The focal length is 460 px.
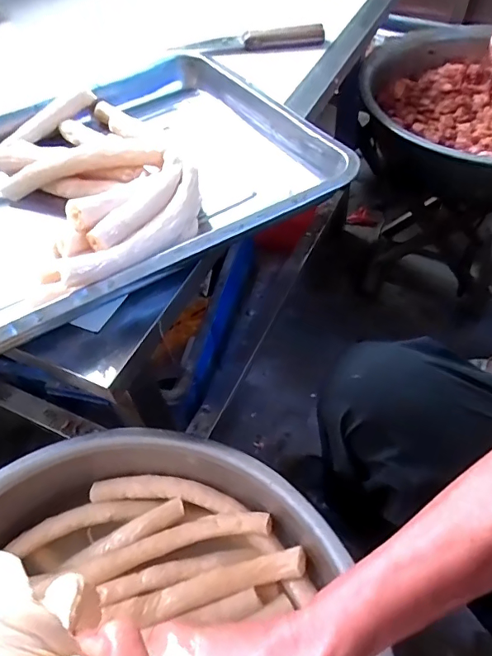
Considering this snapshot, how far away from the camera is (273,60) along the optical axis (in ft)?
2.17

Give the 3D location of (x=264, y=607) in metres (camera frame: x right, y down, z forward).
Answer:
(0.017, 0.253, 0.415)

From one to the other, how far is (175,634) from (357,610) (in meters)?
0.10

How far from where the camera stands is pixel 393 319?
1021 millimetres

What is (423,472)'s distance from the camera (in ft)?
1.06

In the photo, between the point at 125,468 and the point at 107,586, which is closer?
the point at 107,586

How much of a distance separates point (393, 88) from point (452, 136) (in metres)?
0.16

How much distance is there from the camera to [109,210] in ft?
1.12

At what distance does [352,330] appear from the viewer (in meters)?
1.01

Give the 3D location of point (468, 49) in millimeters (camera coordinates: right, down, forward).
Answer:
(476, -594, 979)

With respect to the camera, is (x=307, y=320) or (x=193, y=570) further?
(x=307, y=320)

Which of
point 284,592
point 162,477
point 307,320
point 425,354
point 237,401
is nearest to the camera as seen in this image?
point 425,354

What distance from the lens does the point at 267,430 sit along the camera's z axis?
2.808 feet

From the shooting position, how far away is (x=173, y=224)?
1.161 feet

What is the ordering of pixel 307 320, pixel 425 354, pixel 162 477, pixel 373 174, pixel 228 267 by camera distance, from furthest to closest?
1. pixel 373 174
2. pixel 307 320
3. pixel 228 267
4. pixel 162 477
5. pixel 425 354

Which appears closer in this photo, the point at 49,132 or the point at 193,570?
the point at 193,570

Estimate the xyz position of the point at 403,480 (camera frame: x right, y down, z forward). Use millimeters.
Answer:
(111, 108, 325)

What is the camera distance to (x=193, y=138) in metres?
0.56

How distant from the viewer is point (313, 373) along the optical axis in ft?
3.09

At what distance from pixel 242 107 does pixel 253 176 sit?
7.5 cm

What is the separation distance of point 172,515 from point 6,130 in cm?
44.7

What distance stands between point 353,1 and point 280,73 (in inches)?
9.48

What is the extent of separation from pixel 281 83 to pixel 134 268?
1.611 ft
